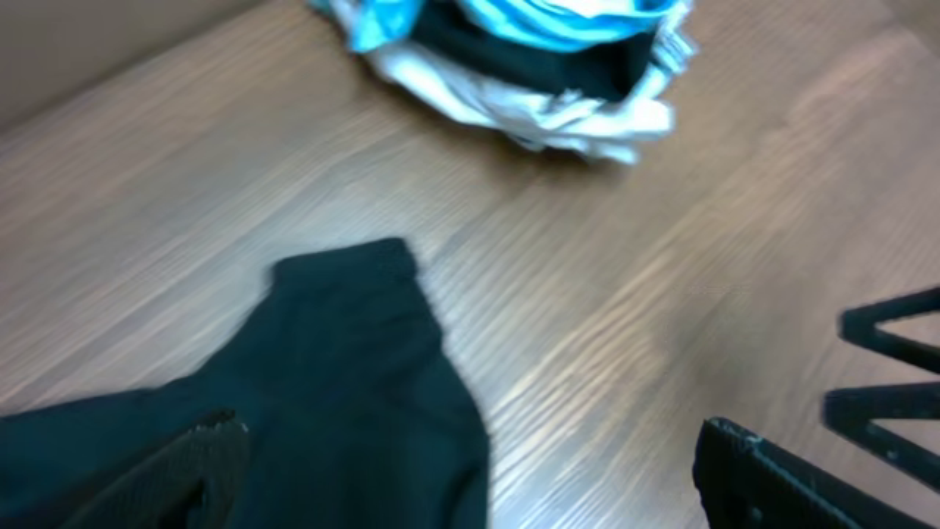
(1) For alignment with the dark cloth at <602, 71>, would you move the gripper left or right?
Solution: right
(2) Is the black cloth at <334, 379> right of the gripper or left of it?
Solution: left
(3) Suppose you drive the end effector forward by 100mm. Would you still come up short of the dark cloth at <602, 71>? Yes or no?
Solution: Yes.
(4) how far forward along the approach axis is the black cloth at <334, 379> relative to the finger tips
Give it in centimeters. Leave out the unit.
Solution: 18.9
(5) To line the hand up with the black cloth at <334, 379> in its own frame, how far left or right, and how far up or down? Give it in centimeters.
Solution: 9.4 left; 14.3 down
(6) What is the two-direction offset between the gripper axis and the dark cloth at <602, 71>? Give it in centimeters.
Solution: 9.1 right; 4.8 up
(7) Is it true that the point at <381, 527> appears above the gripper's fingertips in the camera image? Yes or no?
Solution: No.
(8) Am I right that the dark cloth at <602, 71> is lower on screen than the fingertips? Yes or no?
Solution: No.
